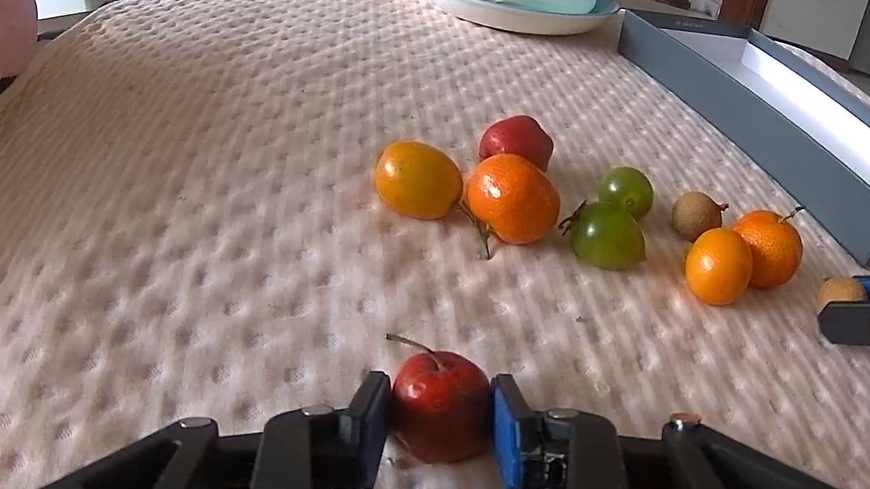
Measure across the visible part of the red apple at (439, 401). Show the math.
Actual span ≈ 3.1 cm
Edge pixels: (438, 351), (442, 462)
Span in the image = sqrt((442 - 438)^2 + (462 - 351)^2) = 111 px
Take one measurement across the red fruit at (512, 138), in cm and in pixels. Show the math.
Actual span ≈ 3.5 cm
Edge pixels: (484, 134), (553, 146)
Span in the image = sqrt((553 - 484)^2 + (146 - 134)^2) = 70 px
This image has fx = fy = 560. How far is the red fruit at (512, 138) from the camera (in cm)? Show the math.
Depth = focal length * actual span / span in the image = 560 * 3.5 / 70 = 28.0 cm
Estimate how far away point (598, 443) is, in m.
0.09
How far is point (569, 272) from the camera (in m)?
0.23
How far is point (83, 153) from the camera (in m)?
0.26
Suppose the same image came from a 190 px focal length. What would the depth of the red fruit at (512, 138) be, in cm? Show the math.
Depth = focal length * actual span / span in the image = 190 * 3.5 / 70 = 9.5 cm
